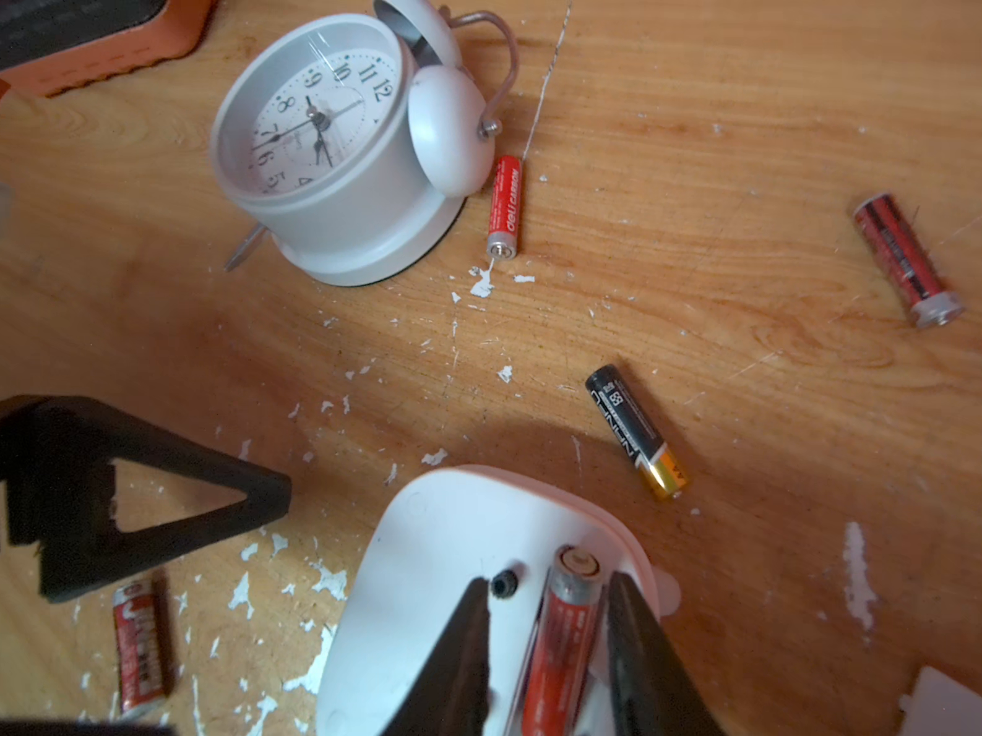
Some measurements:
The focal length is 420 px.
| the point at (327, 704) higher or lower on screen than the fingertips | lower |
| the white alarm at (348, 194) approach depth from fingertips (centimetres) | 11.9 |
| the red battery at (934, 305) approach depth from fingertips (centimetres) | 7.0 |
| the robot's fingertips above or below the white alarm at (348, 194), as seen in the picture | below |
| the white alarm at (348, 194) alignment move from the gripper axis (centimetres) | 8.5 left and 6.9 up |
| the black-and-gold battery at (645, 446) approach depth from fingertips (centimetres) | 5.5 |
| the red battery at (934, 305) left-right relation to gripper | right |
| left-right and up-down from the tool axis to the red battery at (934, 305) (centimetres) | 12.6 right and 4.2 up |
